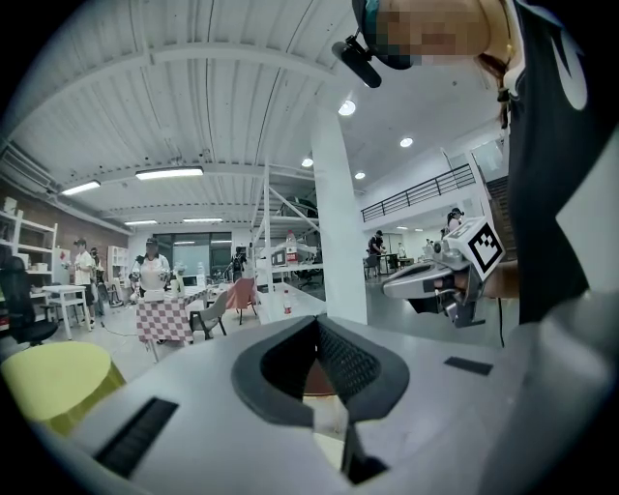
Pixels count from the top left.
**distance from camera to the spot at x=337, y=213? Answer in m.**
It's about 1.121 m away.

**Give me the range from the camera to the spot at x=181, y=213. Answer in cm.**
About 333.4 cm.

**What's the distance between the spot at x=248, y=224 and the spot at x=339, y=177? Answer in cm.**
Estimated: 415.4 cm.

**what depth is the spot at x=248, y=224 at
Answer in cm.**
Estimated at 459.0 cm.

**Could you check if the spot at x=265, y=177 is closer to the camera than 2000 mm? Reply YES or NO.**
YES

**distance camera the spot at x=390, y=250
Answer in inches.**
I'd say 269.9 in.

